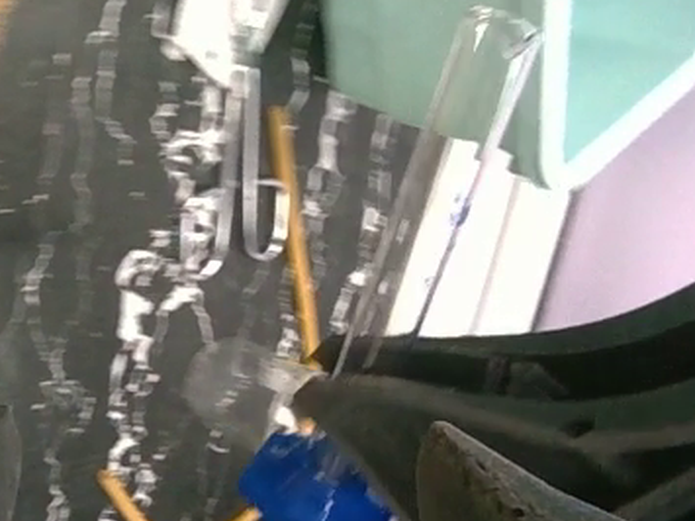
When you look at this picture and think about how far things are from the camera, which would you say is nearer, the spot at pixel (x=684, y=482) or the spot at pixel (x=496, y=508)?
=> the spot at pixel (x=496, y=508)
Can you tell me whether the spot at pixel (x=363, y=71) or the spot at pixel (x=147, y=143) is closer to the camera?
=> the spot at pixel (x=147, y=143)
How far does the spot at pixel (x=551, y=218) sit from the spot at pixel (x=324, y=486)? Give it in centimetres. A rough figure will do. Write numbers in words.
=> fifty-three centimetres
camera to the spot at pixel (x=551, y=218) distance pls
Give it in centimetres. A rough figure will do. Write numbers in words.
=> seventy-six centimetres
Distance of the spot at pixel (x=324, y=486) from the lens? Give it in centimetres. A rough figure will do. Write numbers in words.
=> twenty-seven centimetres
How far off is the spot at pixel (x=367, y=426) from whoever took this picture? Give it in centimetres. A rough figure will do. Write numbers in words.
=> twenty-five centimetres
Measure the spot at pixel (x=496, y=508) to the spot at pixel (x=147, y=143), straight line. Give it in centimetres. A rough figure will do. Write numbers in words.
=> thirty-three centimetres
